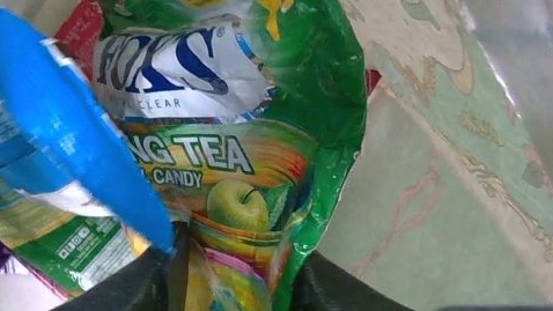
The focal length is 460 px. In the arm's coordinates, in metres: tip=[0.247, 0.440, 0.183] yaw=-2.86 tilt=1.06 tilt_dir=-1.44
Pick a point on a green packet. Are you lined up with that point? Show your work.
Green packet: pixel (228, 69)
Going straight down, the gripper lands at: (230, 228)
Offset right in the picture ≈ -0.009 m
Offset up in the picture ≈ 0.040 m
Picture right, in the arm's axes = (cos(yaw), sin(yaw)) = (cos(-2.86), sin(-2.86)) = (-0.961, -0.278)
Picture up, in the arm's axes = (-sin(yaw), cos(yaw)) = (0.278, -0.961)
Move = offset right × picture right + offset up × picture up = -0.009 × (-0.961, -0.278) + 0.040 × (0.278, -0.961) = (0.020, -0.036) m
New position = tip + move = (0.247, 0.440) + (0.020, -0.036) = (0.267, 0.404) m
Length of the move = √(0.020² + (-0.036)²) = 0.041 m
Lined up (within 0.02 m)? 0.041 ≥ 0.02, so no
